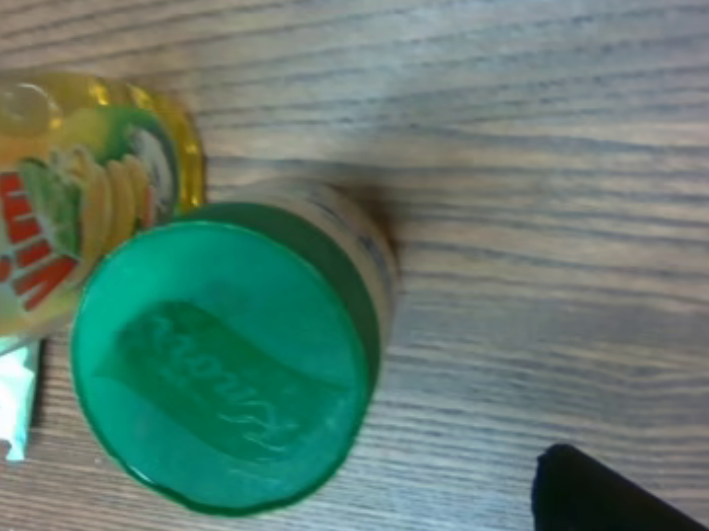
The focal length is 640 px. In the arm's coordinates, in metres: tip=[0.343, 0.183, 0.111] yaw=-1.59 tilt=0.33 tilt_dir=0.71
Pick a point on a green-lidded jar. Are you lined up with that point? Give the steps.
Green-lidded jar: at (237, 308)
Spot straight below the gripper: (317, 381)
Offset right in the picture ~ -0.017 m
Offset up in the picture ~ 0.014 m
Picture right, in the arm's axes = (cos(yaw), sin(yaw)) = (cos(-1.59), sin(-1.59)) = (-0.019, -1.000)
Picture up, in the arm's axes = (-sin(yaw), cos(yaw)) = (1.000, -0.019)
Move = offset right * picture right + offset up * picture up = -0.017 * (-0.019, -1.000) + 0.014 * (1.000, -0.019) = (0.014, 0.017) m
Target = tip + move = (0.343, 0.183) + (0.014, 0.017) = (0.357, 0.200) m
Length of the move = sqrt(0.014**2 + 0.017**2) = 0.022 m
Lined up (within 0.02 m)? 0.022 >= 0.02, so no
